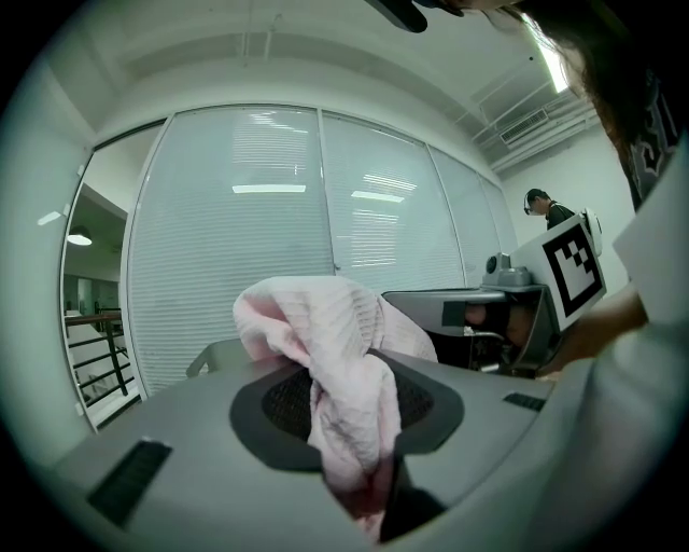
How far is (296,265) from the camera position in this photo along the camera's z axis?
2.407 feet

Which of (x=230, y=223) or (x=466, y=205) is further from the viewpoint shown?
(x=466, y=205)

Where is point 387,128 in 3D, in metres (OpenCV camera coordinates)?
(0.360, -1.224, 1.082)

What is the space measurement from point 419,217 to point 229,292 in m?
1.20

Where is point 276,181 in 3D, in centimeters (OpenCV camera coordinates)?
(-34.6, -46.6, 72.6)

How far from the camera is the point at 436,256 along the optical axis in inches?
41.65

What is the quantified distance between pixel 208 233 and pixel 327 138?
902 millimetres

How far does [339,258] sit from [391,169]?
2.579ft

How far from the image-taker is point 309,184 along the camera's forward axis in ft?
2.60

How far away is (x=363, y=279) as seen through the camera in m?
0.83

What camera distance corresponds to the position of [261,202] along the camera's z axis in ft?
2.27

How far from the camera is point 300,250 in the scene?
747 millimetres

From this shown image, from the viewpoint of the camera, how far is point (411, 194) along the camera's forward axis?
3.461ft

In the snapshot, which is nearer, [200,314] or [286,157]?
[200,314]

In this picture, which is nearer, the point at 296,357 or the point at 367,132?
the point at 296,357

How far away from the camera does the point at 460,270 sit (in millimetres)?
1151

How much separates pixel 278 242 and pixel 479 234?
1827mm

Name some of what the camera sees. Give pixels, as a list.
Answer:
- ribbed pink fabric (324, 325)
